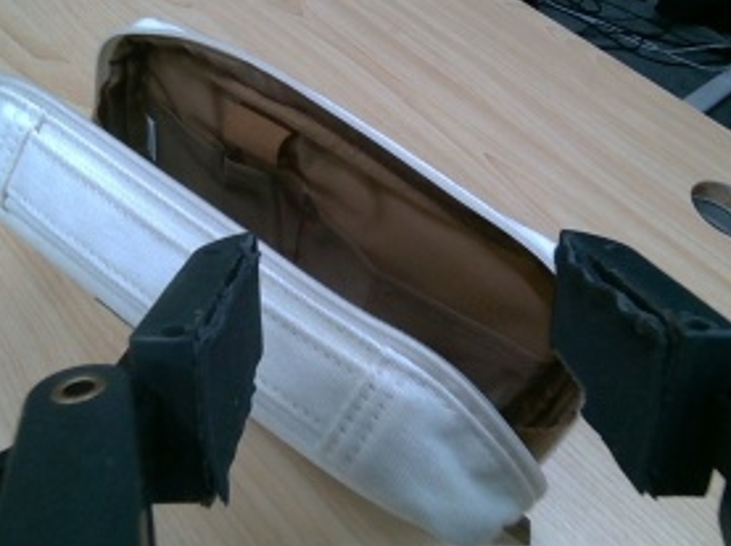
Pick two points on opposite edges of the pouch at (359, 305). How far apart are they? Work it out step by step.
Actual span ≈ 19.5 cm
Edges: (8, 77), (561, 437)
Span in pixels = √((561 - 8)² + (437 - 77)²) = 660 px
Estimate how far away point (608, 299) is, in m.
0.08
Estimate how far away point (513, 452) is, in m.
0.14
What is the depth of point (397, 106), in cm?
36.5
